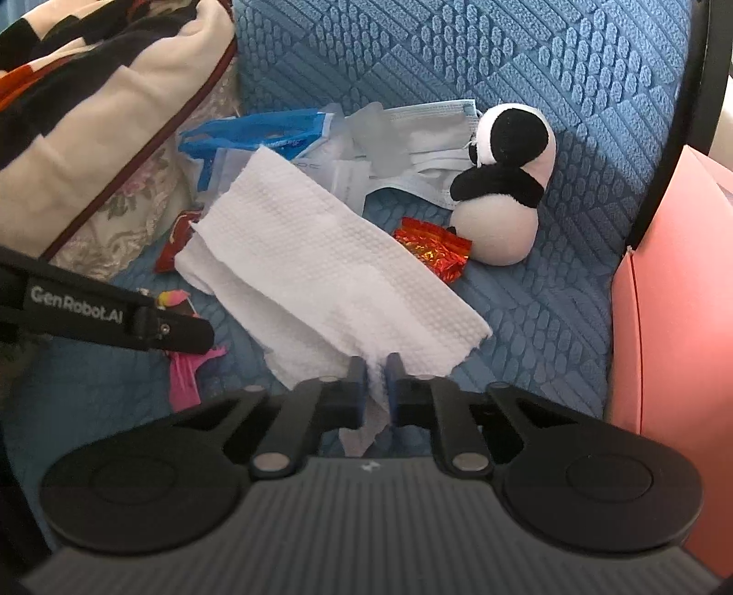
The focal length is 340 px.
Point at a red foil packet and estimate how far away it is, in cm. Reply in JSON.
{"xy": [441, 251], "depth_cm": 21.1}
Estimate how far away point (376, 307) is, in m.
0.165
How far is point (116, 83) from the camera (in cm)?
17.7
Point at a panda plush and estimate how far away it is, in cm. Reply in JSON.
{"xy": [497, 195], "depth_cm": 19.4}
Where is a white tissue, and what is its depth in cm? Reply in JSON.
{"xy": [293, 302], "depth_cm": 16.7}
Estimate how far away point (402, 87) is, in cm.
24.3
